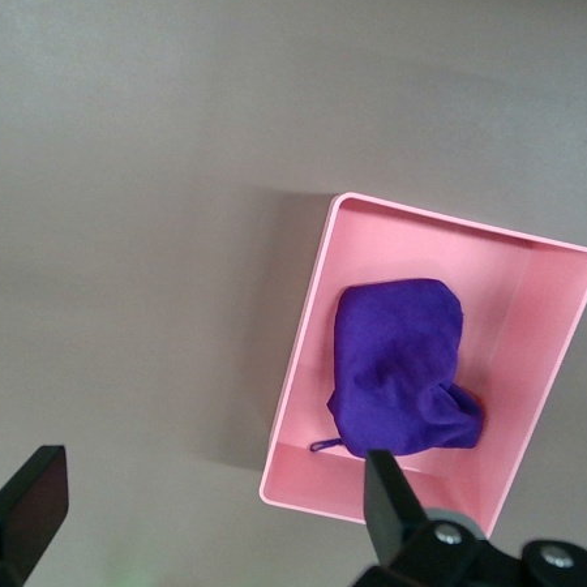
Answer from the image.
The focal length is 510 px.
Q1. Need to know how long the purple cloth seen at (x=398, y=403) is before moving on. In millimeters, please.
A1. 199 millimetres

Q2. For this image, determine the depth of the purple cloth seen at (x=398, y=403). In millimeters, please.
A2. 555 millimetres

Q3. Next, the distance between the pink bin seen at (x=522, y=286) and the purple cloth seen at (x=398, y=403). In millimeters, please.
A3. 185 millimetres

Q4. Looking at the picture, what's the actual width of the purple cloth seen at (x=398, y=403)? In millimeters, please.
A4. 137 millimetres

